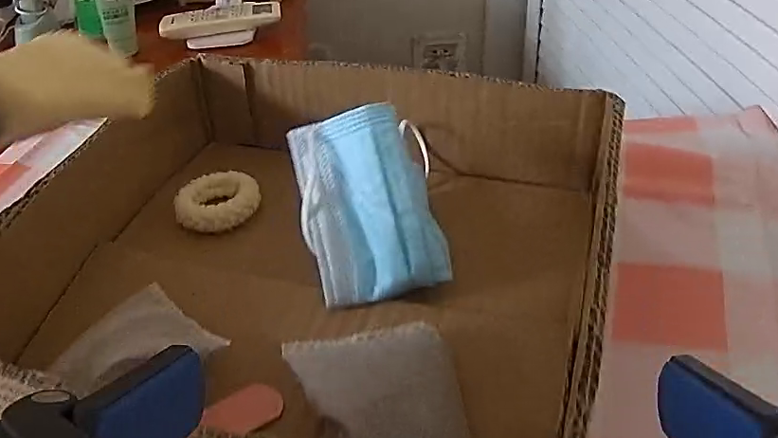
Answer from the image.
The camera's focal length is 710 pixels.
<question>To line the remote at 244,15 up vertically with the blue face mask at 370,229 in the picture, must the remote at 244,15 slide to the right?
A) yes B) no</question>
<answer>A</answer>
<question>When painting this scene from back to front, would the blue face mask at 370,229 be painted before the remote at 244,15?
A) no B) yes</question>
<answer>A</answer>
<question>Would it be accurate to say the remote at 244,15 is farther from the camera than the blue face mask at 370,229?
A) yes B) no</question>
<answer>A</answer>
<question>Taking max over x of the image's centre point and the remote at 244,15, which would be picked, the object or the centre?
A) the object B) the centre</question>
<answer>B</answer>
